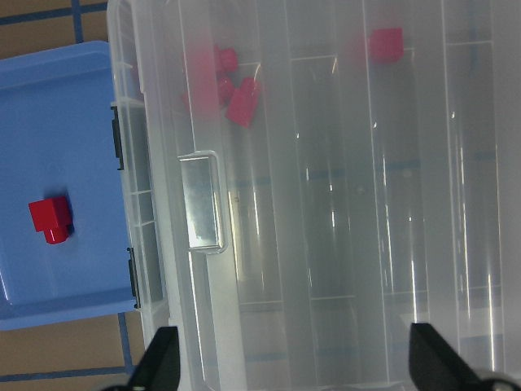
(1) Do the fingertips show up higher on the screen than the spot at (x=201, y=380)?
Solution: yes
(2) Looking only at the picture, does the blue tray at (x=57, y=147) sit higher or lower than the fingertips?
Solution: higher
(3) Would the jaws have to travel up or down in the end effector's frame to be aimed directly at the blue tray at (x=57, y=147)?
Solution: up
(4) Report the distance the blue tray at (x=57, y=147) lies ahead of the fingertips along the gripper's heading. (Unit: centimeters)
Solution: 33.4
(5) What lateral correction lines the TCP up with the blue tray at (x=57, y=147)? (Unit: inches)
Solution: left by 11.0
